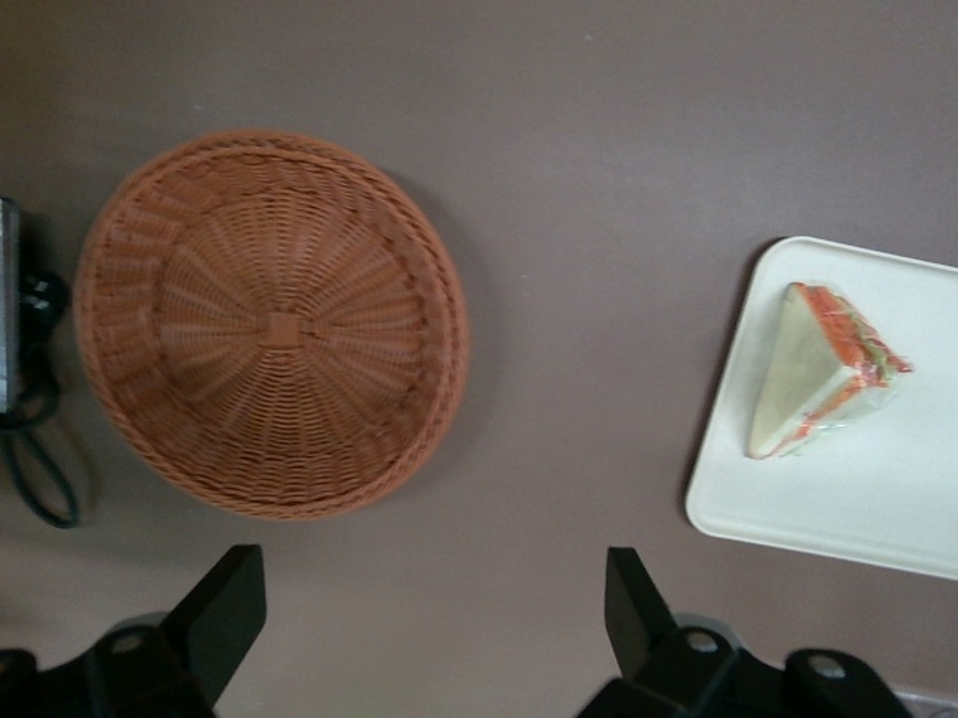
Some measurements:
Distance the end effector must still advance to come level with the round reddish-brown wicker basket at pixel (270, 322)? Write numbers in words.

Thirty-two centimetres.

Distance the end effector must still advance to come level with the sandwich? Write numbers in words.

Twenty-four centimetres.

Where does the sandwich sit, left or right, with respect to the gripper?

Right.

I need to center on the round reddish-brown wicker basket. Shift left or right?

Left.

